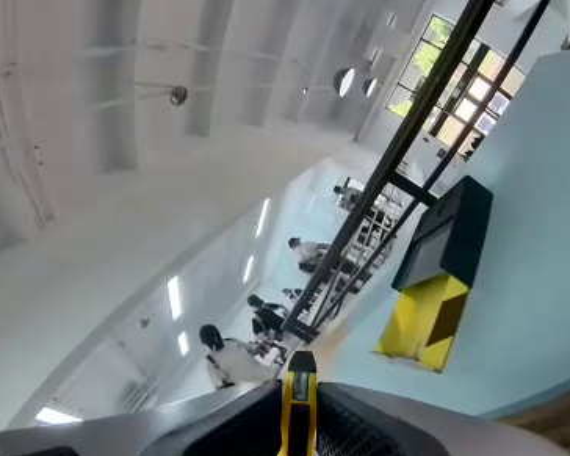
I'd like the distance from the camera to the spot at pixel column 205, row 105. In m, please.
3.52 m
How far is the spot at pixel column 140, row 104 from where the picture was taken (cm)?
252 cm
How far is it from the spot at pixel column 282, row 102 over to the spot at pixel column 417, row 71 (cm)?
383 cm
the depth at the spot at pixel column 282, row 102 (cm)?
477 cm
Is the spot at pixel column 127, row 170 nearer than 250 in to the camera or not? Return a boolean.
true
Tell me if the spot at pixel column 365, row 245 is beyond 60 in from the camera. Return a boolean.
true
